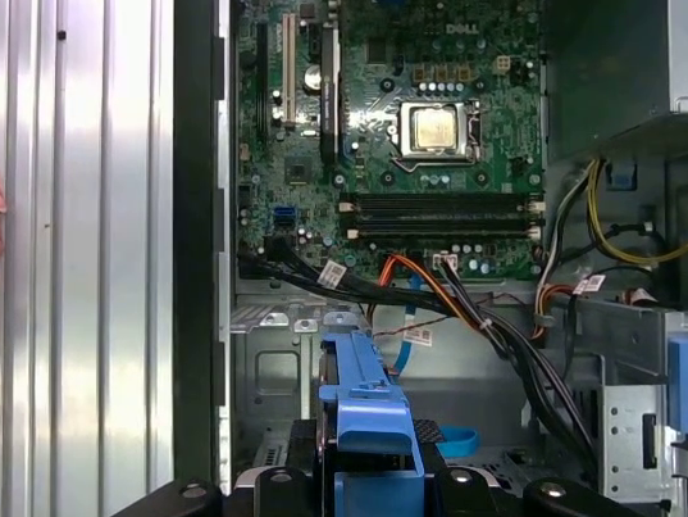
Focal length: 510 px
Question: From where this photo was taken, how far away is the point at (110, 10)?
A) 31.1 inches B) 16.5 inches
Answer: B

Question: how far apart the point at (465, 284) and the point at (223, 402)
A) 13.7 inches B) 9.1 inches
Answer: B

Question: is the point at (223, 402) closer than 4.6 inches to the camera
A) No B) Yes
Answer: A

Question: In this picture, how far from the camera is the point at (286, 240)?
A) 7.6 inches B) 15.8 inches
Answer: B

Question: distance from the point at (495, 343) to the point at (286, 240)?
A) 27.5 inches B) 13.7 inches C) 6.8 inches D) 3.4 inches
Answer: C

Question: I'd like to know the distance between the point at (424, 230) and the point at (150, 294).
A) 4.6 inches B) 9.1 inches C) 6.4 inches
Answer: B

Question: depth of the point at (424, 230)
A) 28.6 inches B) 15.8 inches C) 8.8 inches
Answer: B

Question: please estimate depth for the point at (465, 284)
A) 16.3 inches B) 32.6 inches
Answer: A

